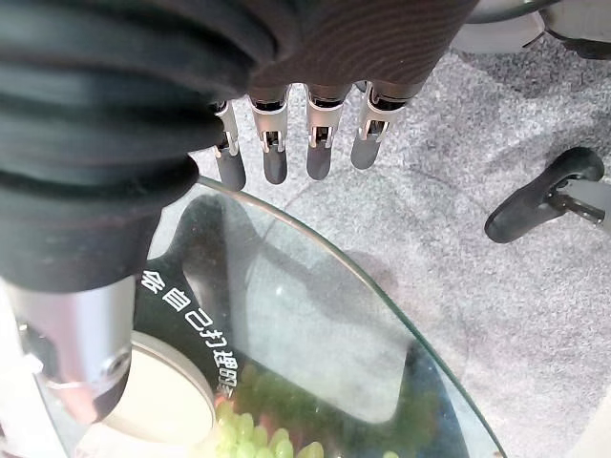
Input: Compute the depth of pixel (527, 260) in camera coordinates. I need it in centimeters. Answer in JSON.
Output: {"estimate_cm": 58.8}
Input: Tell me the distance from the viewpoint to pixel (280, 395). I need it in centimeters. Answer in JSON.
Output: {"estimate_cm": 30.6}
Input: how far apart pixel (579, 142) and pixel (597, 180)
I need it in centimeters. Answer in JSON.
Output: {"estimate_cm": 6.6}
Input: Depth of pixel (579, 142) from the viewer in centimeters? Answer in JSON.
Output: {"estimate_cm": 47.8}
